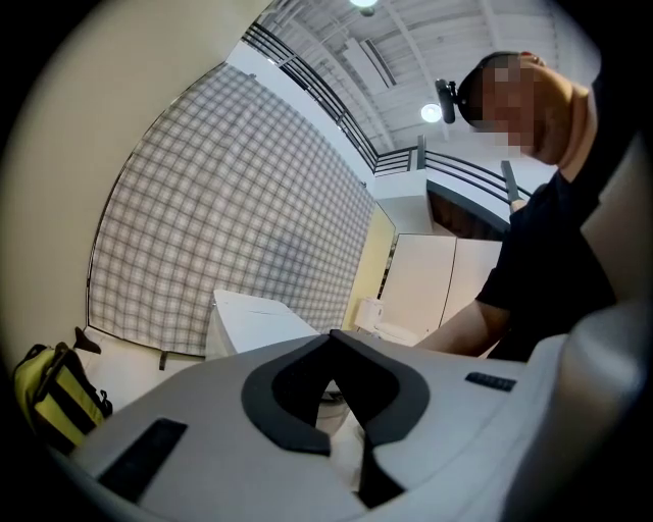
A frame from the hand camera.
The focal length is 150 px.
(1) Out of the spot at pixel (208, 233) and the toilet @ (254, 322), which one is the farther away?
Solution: spot at pixel (208, 233)
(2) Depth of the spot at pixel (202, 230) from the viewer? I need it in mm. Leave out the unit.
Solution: 650
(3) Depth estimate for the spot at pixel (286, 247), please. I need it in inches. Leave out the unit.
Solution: 40.0
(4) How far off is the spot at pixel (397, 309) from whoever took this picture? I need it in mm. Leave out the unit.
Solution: 2048
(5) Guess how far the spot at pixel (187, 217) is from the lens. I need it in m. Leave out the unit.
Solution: 0.590
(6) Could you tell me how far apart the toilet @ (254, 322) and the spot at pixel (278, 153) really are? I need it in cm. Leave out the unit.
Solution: 98.8
